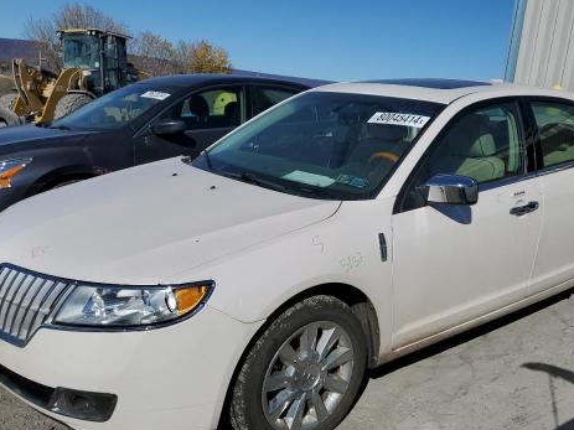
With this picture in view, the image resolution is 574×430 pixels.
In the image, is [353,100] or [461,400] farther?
[353,100]

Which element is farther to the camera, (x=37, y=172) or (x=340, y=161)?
(x=37, y=172)

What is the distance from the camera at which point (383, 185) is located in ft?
9.89

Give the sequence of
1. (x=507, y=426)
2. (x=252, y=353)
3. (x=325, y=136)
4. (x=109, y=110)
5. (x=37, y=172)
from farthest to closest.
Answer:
1. (x=109, y=110)
2. (x=37, y=172)
3. (x=325, y=136)
4. (x=507, y=426)
5. (x=252, y=353)

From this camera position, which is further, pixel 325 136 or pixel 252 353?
pixel 325 136

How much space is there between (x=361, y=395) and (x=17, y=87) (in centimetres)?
1276

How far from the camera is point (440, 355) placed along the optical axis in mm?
3721

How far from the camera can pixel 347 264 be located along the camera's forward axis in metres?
2.75

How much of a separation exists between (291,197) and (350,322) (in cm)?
68

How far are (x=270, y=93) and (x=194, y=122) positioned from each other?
36.8 inches

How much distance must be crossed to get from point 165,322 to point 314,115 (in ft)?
6.32

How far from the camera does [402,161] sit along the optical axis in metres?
3.11

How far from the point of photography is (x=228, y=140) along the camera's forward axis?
4.05 meters

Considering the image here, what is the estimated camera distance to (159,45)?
45.9 meters

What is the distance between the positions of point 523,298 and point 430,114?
1.32 meters

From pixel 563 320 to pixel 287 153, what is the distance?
7.70 feet

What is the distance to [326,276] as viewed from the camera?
267 cm

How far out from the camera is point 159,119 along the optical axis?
5.57 meters

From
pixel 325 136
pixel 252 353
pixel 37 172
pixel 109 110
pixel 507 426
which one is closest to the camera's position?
pixel 252 353

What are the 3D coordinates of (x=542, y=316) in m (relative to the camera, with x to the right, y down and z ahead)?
(1.84, 0.73, 4.31)

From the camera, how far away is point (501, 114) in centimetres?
365

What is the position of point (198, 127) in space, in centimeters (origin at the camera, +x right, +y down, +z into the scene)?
(-82, -83, 587)

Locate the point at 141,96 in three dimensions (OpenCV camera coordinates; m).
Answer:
(-1.36, -1.12, 5.90)
